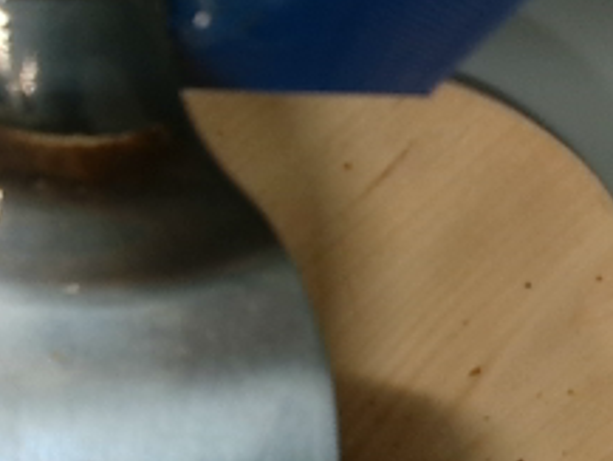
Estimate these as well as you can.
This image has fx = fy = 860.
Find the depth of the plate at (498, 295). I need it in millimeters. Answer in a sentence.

Measured from the camera, the plate at (498, 295) is 119 mm away.

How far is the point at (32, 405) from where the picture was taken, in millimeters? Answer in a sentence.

Along the camera's viewing axis, the point at (32, 405) is 74 mm out.

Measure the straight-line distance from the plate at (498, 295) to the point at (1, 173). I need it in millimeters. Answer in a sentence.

Taking depth into account, the plate at (498, 295) and the point at (1, 173) are 70 mm apart.

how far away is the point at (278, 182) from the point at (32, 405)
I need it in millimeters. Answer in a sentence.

The distance from the point at (32, 405) to the point at (278, 182) is 46 mm.

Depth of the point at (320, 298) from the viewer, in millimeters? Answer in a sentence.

The point at (320, 298) sits 114 mm from the camera.

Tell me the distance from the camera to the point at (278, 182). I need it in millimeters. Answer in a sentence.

The point at (278, 182) lies at roughly 110 mm from the camera.

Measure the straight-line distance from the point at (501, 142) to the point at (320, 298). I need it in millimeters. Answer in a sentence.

The point at (501, 142) and the point at (320, 298) sit about 32 mm from each other.

